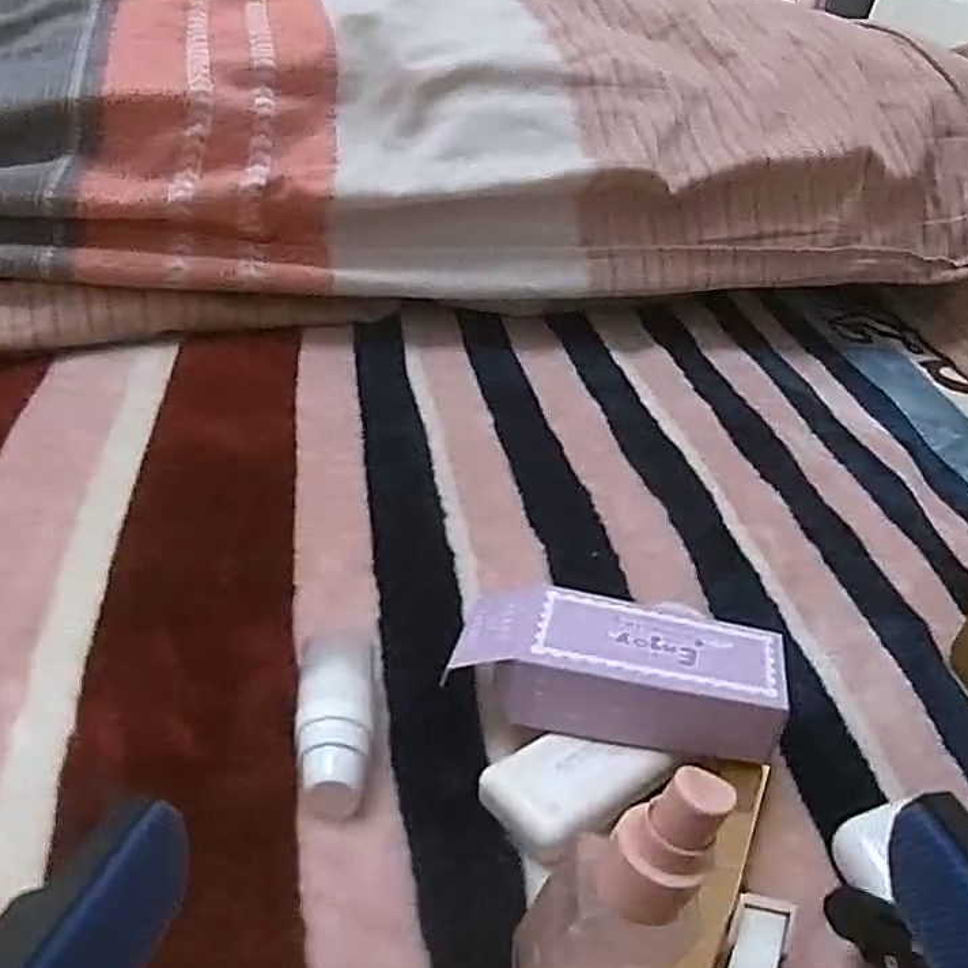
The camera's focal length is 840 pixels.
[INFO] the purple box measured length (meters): 0.11
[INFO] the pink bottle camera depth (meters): 0.18
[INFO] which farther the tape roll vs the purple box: purple box
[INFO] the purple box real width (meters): 0.04
